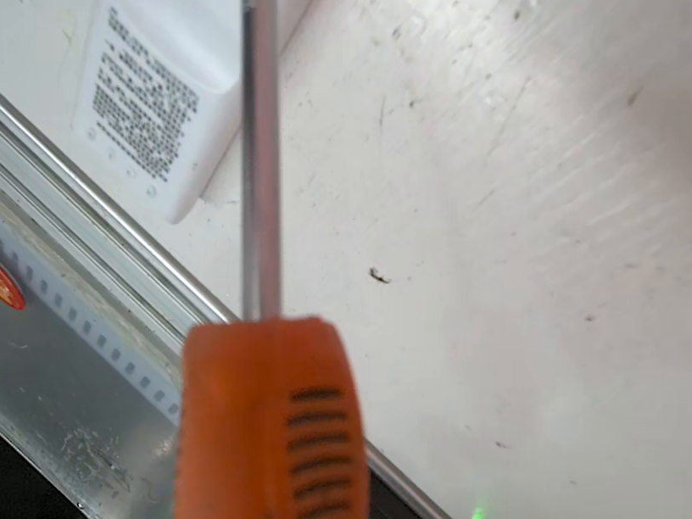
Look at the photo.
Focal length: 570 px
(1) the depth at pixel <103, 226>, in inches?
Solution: ~9.6in
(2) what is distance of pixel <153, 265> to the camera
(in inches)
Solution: ~9.5in
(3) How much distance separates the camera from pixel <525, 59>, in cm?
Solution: ~12.0cm
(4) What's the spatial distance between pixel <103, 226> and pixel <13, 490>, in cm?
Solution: ~77.2cm
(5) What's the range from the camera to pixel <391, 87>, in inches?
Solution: ~5.4in
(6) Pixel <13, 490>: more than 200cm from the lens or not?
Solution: no
